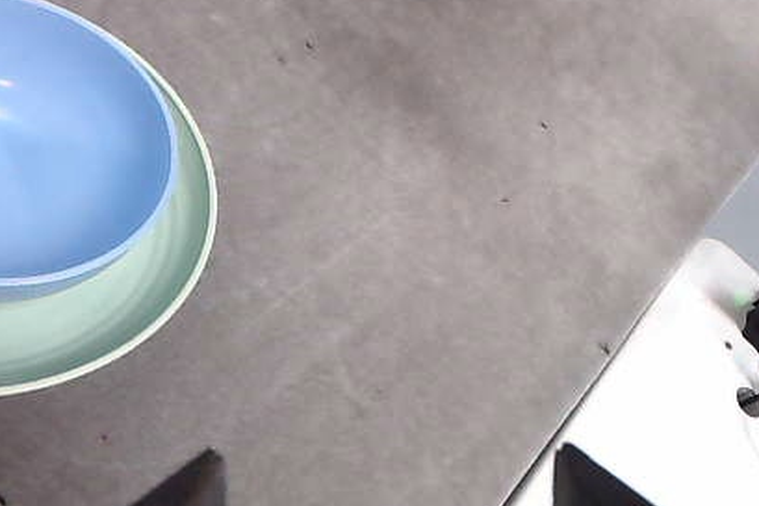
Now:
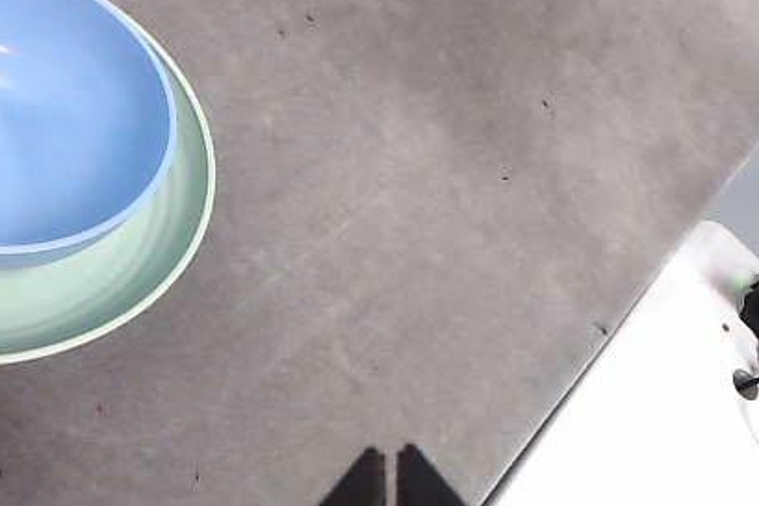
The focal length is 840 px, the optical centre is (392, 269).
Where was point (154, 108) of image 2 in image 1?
[156, 138]
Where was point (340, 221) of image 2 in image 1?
[341, 246]
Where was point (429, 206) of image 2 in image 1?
[429, 229]
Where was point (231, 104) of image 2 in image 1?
[231, 132]
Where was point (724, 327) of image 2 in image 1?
[726, 344]
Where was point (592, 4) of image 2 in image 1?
[589, 26]
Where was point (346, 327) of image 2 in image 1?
[348, 351]
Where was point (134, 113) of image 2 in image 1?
[136, 144]
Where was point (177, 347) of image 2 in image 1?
[180, 374]
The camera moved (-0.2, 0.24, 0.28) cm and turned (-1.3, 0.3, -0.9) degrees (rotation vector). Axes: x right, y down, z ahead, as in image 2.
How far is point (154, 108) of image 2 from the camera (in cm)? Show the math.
Match in image 1: (156, 138)
Lens distortion: small
Without the rotation = (156, 138) rotated by (1.3, -0.3, 0.9) degrees = (153, 114)
Disparity in y = 114 − 108 = 6 px, too small to triangulate
Estimated depth ≈ 35.8 cm
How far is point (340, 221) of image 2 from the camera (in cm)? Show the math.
Match in image 1: (341, 246)
Lens distortion: small
Without the rotation = (341, 246) rotated by (1.3, -0.3, 0.9) degrees = (337, 226)
Disparity in y = 226 − 221 = 5 px, too small to triangulate
Estimated depth ≈ 43.3 cm
